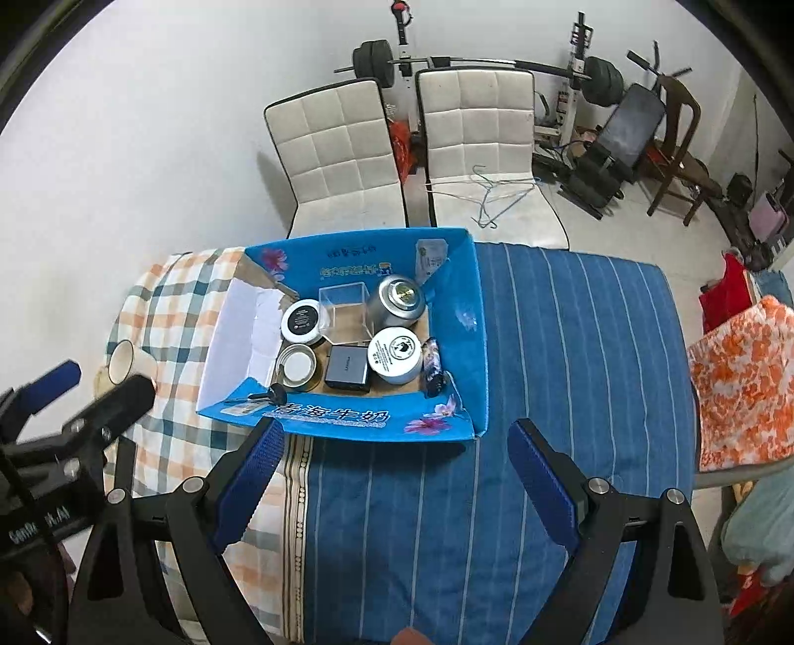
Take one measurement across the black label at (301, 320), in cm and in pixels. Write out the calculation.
Actual size ≈ 5.0 cm
Edge pixels: (290, 332), (314, 308)
Size in pixels = √((314 - 290)² + (332 - 308)²) = 34 px
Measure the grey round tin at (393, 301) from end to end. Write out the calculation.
Actual size ≈ 7.5 cm
Edge pixels: (367, 307), (424, 296)
Size in pixels = √((424 - 367)² + (307 - 296)²) = 58 px
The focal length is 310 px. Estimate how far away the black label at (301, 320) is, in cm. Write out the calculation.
Depth = focal length × actual size / size in pixels = 310 × 5.0 / 34 = 45.6 cm
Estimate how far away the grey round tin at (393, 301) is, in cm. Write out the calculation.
Depth = focal length × actual size / size in pixels = 310 × 7.5 / 58 = 40.1 cm
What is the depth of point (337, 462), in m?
0.38
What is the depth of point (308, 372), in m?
0.40
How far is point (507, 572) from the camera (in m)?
0.28
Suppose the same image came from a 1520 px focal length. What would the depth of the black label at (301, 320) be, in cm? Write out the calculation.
Depth = focal length × actual size / size in pixels = 1520 × 5.0 / 34 = 223.5 cm
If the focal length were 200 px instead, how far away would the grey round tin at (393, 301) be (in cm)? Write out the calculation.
Depth = focal length × actual size / size in pixels = 200 × 7.5 / 58 = 25.9 cm
